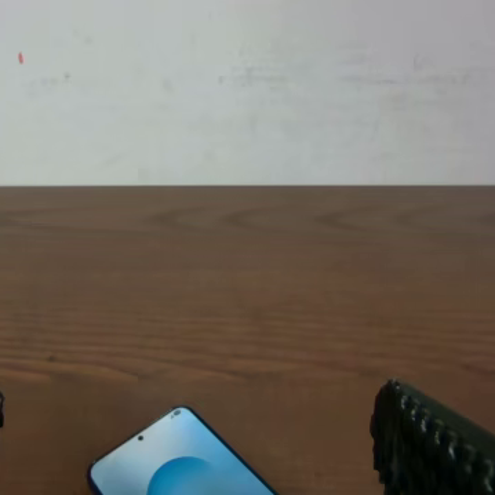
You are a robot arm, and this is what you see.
Question: you're the gripper. is the phone seen at x=174, y=459 less than 82 mm from your fingertips?
Answer: No.

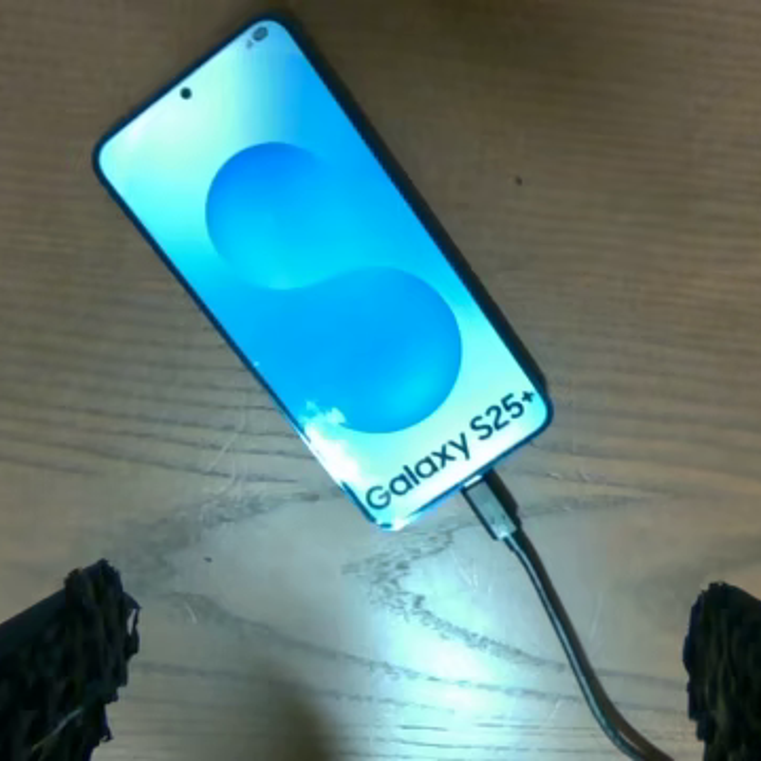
Question: you're the gripper. is the phone seen at x=250, y=176 less than 93 mm from your fingertips?
Answer: No.

